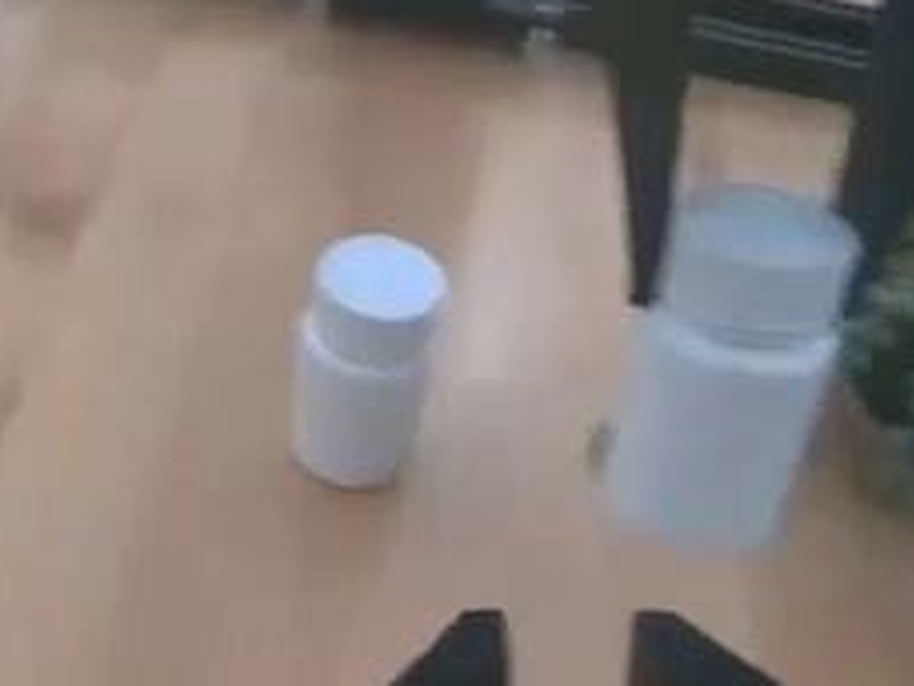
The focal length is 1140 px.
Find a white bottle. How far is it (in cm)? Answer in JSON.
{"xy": [369, 323], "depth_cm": 30.6}
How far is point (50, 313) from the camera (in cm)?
37.8
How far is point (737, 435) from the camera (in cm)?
22.5
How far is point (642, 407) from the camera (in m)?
0.233
